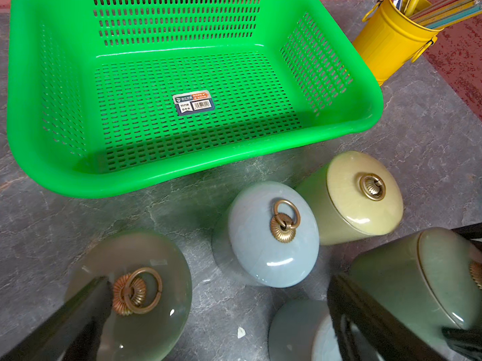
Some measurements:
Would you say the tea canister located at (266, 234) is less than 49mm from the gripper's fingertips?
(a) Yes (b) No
(b) No

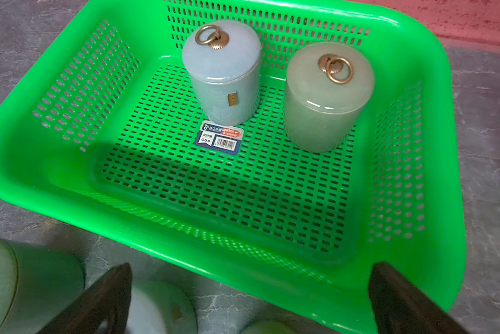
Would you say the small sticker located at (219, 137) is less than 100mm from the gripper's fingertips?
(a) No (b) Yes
(a) No

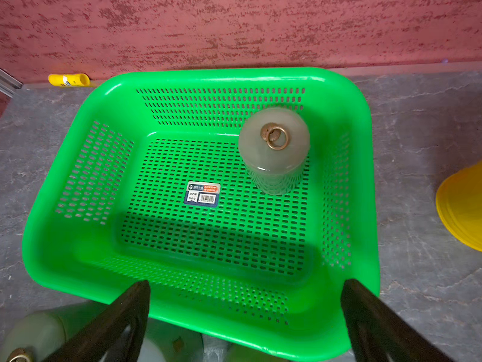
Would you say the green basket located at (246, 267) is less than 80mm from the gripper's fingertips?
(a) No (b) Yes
(a) No

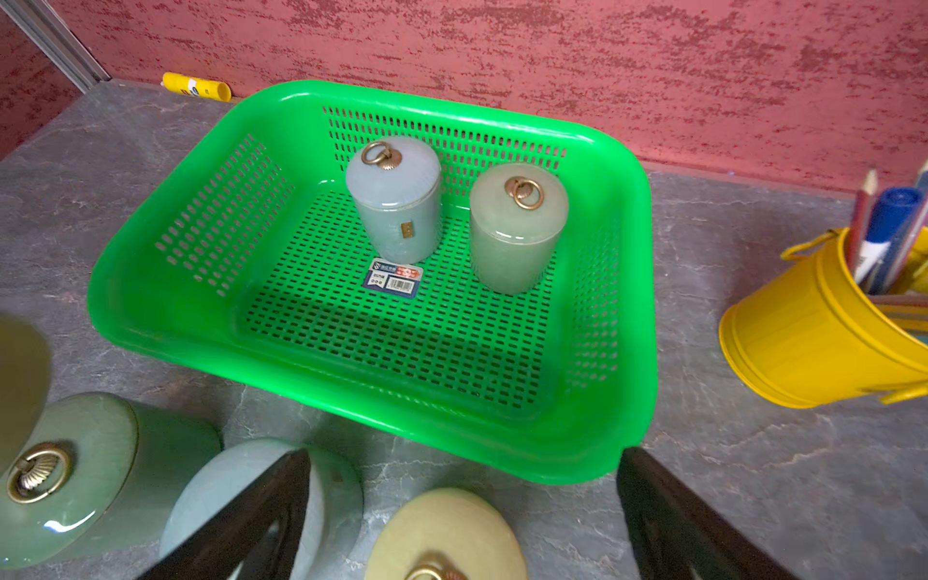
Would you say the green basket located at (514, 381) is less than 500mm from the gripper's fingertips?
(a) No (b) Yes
(b) Yes

